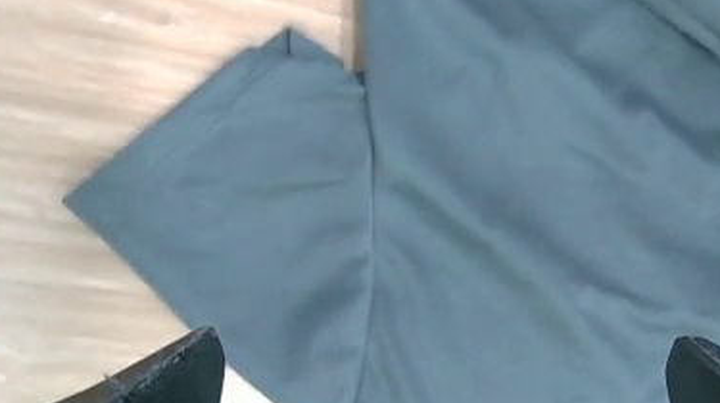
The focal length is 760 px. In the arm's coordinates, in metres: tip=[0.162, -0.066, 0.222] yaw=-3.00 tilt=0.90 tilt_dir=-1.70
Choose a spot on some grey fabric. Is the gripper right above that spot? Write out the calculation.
Grey fabric: at (644, 123)
Spot straight below the gripper: (306, 287)
Gap right in the image ≈ 0.184 m
Gap up in the image ≈ 0.086 m
Image right, in the arm's axes = (cos(yaw), sin(yaw)) = (cos(-3.00), sin(-3.00)) = (-0.990, -0.141)
Image up, in the arm's axes = (-sin(yaw), cos(yaw)) = (0.141, -0.990)
Move = gap right · image right + gap up · image up = 0.184 · (-0.990, -0.141) + 0.086 · (0.141, -0.990) = (-0.170, -0.111) m
New position = tip + move = (0.162, -0.066) + (-0.170, -0.111) = (-0.008, -0.177) m
Length of the move = √((-0.170)² + (-0.111)²) = 0.203 m
Lined up (within 0.02 m)? 0.203 ≥ 0.02, so no
